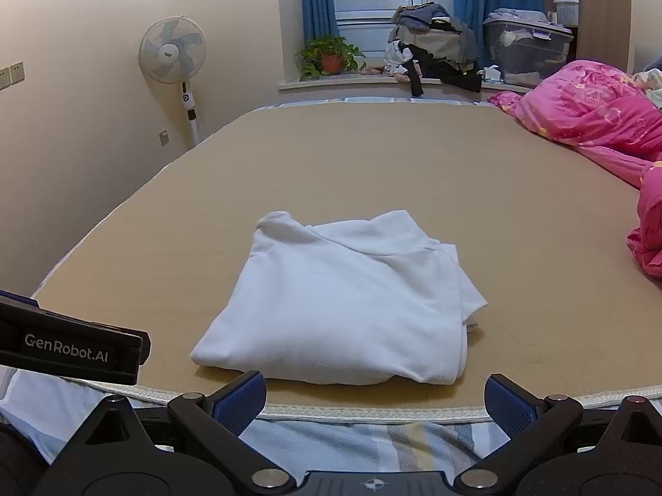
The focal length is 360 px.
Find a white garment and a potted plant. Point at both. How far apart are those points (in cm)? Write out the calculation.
White garment: pixel (351, 302), depth ≈ 34.4 cm
Potted plant: pixel (330, 54), depth ≈ 197.5 cm
Gap in the image plane ≈ 158.6 cm
Depth gap = 197.5 - 34.4 = 163.1 cm
Distance = √(gap in the image plane² + depth gap²) = √(158.6² + 163.1²) = 227.5 cm
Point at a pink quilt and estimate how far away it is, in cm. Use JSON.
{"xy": [591, 108], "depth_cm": 87.8}
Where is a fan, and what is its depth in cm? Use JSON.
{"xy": [172, 48], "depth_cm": 134.7}
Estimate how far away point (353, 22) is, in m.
2.103
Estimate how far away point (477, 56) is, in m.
1.913
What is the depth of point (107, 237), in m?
0.585
